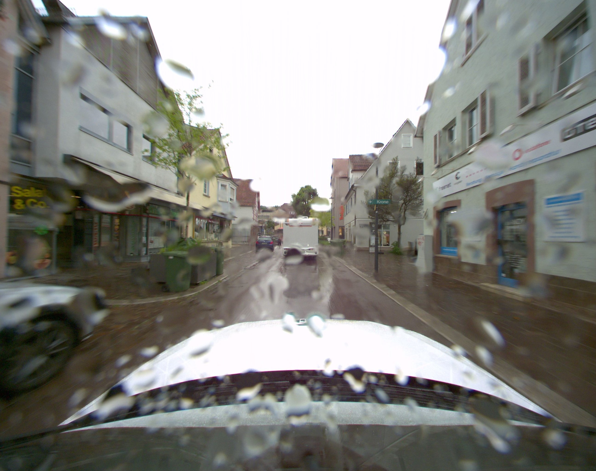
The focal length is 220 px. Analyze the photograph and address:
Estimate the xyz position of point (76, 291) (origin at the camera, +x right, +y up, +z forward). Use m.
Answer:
(-2.82, -0.71, 2.79)

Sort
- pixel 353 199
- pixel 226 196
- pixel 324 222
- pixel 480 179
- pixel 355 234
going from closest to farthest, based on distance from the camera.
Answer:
pixel 480 179, pixel 226 196, pixel 355 234, pixel 353 199, pixel 324 222

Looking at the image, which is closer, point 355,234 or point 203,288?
point 203,288

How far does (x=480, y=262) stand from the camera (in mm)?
6412

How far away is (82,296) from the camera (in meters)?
2.80

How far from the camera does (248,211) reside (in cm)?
3376

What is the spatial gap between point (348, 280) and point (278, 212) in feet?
238

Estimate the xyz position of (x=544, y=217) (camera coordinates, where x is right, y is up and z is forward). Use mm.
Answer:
(4970, 346, 4581)

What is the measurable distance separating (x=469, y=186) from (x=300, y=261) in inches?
420

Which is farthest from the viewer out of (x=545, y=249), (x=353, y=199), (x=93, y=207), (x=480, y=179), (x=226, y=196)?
(x=353, y=199)

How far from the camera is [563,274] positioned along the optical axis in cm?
421

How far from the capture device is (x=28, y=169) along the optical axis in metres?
6.53

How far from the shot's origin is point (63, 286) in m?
2.67

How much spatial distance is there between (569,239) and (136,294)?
9377 mm

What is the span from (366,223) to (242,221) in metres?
19.4

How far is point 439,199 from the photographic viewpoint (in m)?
8.63

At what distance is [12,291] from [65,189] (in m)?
9.19

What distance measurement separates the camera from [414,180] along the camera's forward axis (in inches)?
615

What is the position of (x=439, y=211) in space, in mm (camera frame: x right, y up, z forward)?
(5468, 887, 8886)

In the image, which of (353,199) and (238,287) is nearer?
(238,287)

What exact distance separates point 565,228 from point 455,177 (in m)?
3.89

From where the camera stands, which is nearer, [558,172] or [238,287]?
[558,172]

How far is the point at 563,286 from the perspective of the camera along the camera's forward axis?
4.23 metres
